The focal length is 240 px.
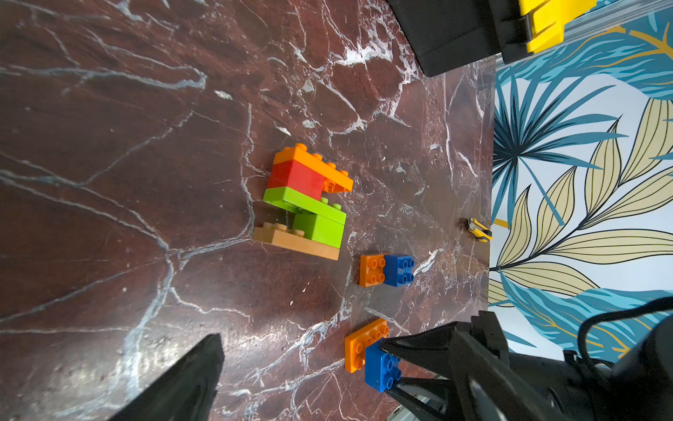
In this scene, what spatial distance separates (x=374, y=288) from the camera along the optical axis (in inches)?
11.21

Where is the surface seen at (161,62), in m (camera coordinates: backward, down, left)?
(-0.140, -0.082, 0.104)

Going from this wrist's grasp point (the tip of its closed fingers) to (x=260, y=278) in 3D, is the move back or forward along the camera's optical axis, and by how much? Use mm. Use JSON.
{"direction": "forward", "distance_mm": 89}

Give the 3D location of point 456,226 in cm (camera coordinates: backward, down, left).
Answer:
(-46.7, 3.0, -24.1)

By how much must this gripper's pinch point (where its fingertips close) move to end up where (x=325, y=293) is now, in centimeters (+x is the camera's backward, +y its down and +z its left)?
(-13.5, 2.6, 1.0)

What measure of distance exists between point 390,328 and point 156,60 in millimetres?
336

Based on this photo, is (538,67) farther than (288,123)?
Yes

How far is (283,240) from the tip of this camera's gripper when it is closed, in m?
0.082

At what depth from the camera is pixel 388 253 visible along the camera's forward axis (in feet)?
0.996

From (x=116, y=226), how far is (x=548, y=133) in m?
0.848

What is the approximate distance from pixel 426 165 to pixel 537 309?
520 mm

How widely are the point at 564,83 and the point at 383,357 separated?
30.79 inches

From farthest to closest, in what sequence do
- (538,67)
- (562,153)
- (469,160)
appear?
1. (538,67)
2. (562,153)
3. (469,160)

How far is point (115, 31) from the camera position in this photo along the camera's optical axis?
0.127 metres

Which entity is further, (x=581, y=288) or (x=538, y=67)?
(x=538, y=67)

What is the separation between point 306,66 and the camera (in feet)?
0.699

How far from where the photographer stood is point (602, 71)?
548 millimetres

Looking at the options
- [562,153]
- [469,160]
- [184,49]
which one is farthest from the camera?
[562,153]

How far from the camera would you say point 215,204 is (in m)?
0.161

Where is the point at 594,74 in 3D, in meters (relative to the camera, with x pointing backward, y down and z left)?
(-0.557, -0.300, -0.616)

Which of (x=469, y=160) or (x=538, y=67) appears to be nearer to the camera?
(x=469, y=160)

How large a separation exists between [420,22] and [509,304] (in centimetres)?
67.6

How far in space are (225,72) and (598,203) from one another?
2.522ft

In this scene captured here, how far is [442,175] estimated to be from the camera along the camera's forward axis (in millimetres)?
416

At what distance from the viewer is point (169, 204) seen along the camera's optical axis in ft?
0.471

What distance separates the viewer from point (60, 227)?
11.4cm

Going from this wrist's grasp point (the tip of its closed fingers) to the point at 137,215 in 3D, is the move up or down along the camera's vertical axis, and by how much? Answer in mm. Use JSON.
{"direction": "up", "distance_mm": 47}
